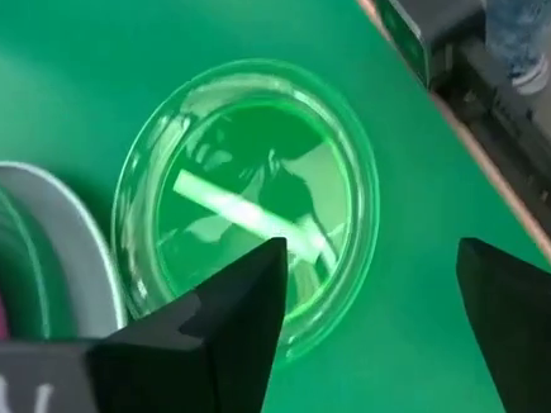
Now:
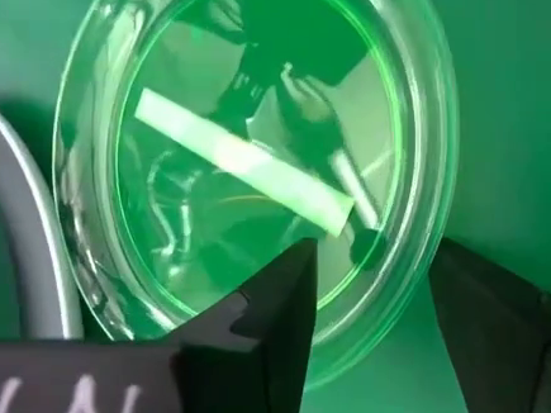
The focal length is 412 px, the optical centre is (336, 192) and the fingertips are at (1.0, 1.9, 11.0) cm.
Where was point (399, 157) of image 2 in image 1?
[352, 224]
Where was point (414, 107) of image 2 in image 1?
[358, 189]
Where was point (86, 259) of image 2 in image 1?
[139, 286]
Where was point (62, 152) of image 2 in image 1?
[122, 214]
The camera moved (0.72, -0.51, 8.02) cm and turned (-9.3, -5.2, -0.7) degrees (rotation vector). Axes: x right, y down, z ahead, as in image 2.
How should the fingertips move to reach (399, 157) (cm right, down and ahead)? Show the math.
Same point in image 1: (352, 224)
Lens distortion: small, but there's too little parallax to triangulate reliably
Depth: about 10.9 cm
Right of the camera = (x - centre x) * depth / focal length = (399 - 336) * 10.9 / 412 = 1.7 cm
Down from the camera = (y - centre y) * depth / focal length = (157 - 192) * 10.9 / 412 = -0.9 cm
From the fingertips = (right, down, depth) - fingertips = (1.7, -0.9, 10.9) - (1.0, 1.9, 11.0) = (0.7, -2.8, -0.1) cm
Is that point where the fingertips would close? no
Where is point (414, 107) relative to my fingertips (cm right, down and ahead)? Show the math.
Same point in image 1: (358, 189)
Lens distortion: small
Without the rotation = (358, 189) rotated by (9.3, 5.2, 0.7) degrees = (397, 122)
Disparity in x = 397 - 414 = -17 px
Pixels from centre = 397 - 336 = 61 px
Depth = (focal length * move right - pixels from centre * move ahead) / disparity = (412 * 0.72 - 61 * 8.02) / (-17) = (296.64 - 489.22) / (-17) = -192.58 / (-17) = 11.3 cm
Right of the camera = (x - centre x) * depth / focal length = (414 - 336) * 11.3 / 412 = 2.1 cm
Down from the camera = (y - centre y) * depth / focal length = (107 - 192) * 11.3 / 412 = -2.3 cm
From the fingertips = (right, down, depth) - fingertips = (2.1, -2.3, 11.3) - (1.0, 1.9, 11.0) = (1.1, -4.2, 0.3) cm
Is that point where the fingertips would close? no
